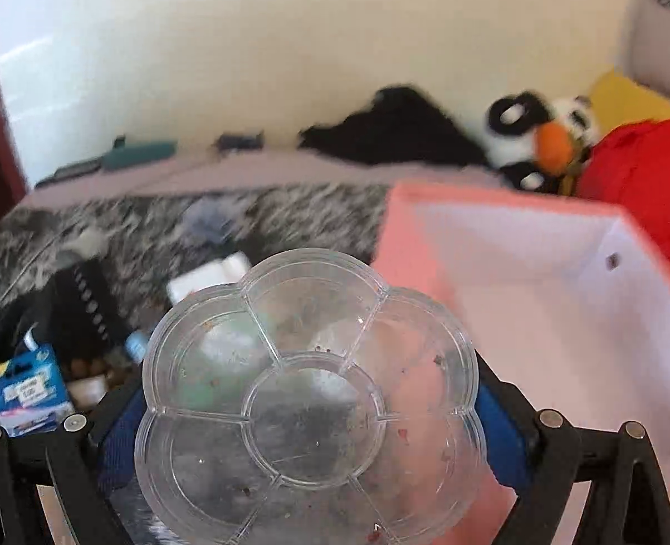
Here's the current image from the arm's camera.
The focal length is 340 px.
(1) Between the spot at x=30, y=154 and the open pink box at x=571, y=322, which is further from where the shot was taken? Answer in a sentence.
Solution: Ranking the open pink box at x=571, y=322 and the spot at x=30, y=154 by depth, the farther comes out as the spot at x=30, y=154.
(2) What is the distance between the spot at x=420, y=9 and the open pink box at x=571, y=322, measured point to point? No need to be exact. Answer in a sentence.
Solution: The spot at x=420, y=9 and the open pink box at x=571, y=322 sit about 58cm from each other.
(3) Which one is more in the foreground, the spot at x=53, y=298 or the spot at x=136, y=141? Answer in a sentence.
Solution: The spot at x=53, y=298 and the spot at x=136, y=141 differ in depth, and the closer of them is the spot at x=53, y=298.
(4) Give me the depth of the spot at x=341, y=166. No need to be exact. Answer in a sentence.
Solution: In this image, the depth of the spot at x=341, y=166 is roughly 56cm.
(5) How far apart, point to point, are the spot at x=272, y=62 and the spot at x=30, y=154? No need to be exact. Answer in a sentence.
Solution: The spot at x=272, y=62 and the spot at x=30, y=154 sit about 68cm from each other.
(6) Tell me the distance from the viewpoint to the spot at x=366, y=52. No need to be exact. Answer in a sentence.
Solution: The camera sees the spot at x=366, y=52 at a depth of 54cm.
